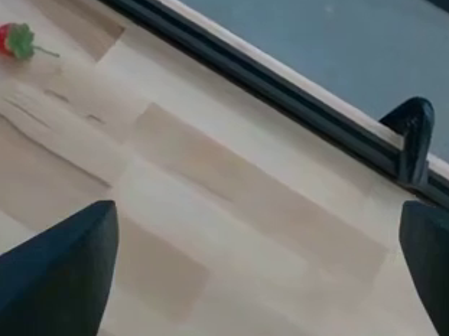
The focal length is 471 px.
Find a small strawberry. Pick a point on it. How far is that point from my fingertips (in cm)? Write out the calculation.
Where the fingertips would meet: pixel (275, 219), depth ≈ 10.9 cm
Small strawberry: pixel (12, 42), depth ≈ 36.1 cm
Forward = object depth - fingertip depth = 36.1 - 10.9 = 25.2 cm
Right of the fingertips ≈ -17.8 cm
Down from the fingertips ≈ -9.3 cm
Distance = √(forward² + right² + down²) = √(25.2² + (-17.8)² + (-9.3)²) = 32.2 cm
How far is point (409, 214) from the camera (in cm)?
10.6
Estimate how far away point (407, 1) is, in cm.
159.0
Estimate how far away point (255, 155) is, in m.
0.381
